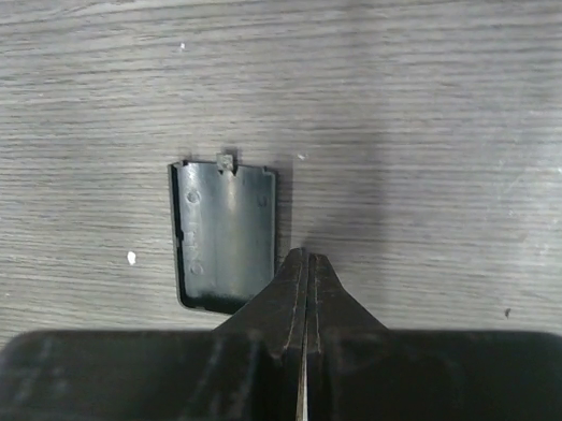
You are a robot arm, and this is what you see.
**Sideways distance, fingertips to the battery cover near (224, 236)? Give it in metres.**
0.03 to the left

